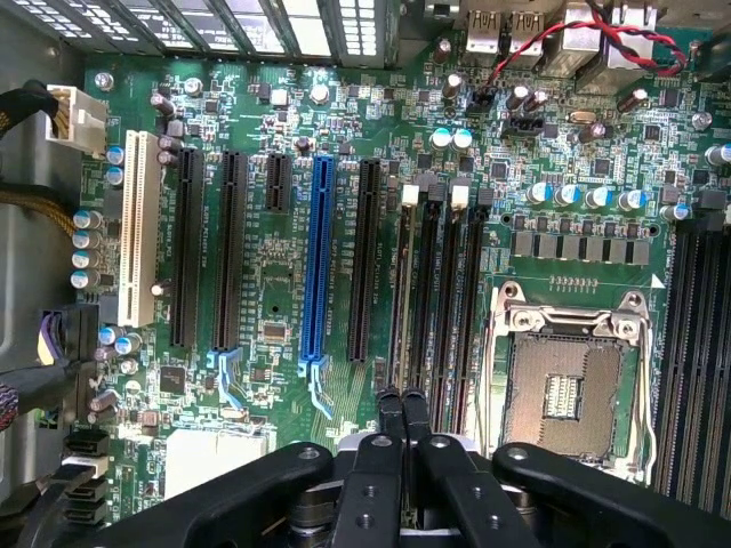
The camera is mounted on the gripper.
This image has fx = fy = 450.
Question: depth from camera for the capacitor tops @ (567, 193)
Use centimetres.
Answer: roughly 19.3 centimetres

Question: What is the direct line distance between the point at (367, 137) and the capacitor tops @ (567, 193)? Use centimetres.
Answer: roughly 9.1 centimetres

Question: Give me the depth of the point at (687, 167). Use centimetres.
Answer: roughly 19.9 centimetres

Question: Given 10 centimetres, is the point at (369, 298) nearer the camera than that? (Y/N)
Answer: N

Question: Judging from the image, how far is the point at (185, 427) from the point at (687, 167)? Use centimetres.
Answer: roughly 26.1 centimetres

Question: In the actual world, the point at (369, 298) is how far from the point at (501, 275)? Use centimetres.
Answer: roughly 6.1 centimetres

